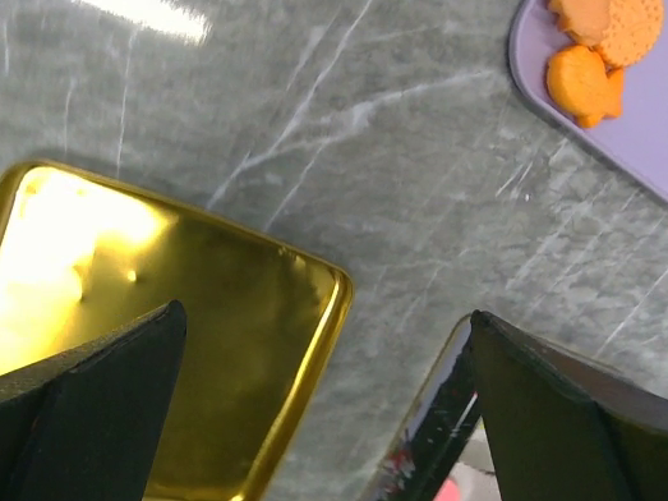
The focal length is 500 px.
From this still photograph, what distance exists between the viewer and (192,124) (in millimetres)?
240

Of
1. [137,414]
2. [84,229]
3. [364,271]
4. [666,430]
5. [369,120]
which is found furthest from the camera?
[364,271]

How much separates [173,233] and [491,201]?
18.3 centimetres

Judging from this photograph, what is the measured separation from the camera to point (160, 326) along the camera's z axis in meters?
0.131

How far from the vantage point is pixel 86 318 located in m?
0.250

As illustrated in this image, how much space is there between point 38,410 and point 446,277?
0.834 ft

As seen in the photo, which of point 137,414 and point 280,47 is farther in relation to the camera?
point 280,47

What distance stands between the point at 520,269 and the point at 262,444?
19.5cm

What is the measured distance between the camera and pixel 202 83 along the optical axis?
23.7 cm

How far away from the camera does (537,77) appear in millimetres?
280

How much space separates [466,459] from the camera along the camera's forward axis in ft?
1.093

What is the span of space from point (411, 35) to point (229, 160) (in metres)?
0.114

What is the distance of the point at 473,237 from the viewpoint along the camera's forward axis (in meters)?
0.303

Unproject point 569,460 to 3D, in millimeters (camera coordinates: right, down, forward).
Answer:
(40, 35, 82)

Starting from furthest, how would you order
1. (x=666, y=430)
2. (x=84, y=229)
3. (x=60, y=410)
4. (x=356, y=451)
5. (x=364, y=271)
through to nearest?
(x=356, y=451)
(x=364, y=271)
(x=84, y=229)
(x=60, y=410)
(x=666, y=430)

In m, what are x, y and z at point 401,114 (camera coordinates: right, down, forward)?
(0.036, -0.073, 0.268)

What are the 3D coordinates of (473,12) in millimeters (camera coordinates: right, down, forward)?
(74, -126, 264)

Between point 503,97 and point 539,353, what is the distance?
21.6 centimetres

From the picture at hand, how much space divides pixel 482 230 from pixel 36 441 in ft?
0.876

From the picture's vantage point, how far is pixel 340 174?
268 mm

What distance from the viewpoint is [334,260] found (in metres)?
0.281

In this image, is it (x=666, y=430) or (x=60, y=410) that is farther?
(x=60, y=410)

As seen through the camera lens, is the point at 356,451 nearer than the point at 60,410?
No
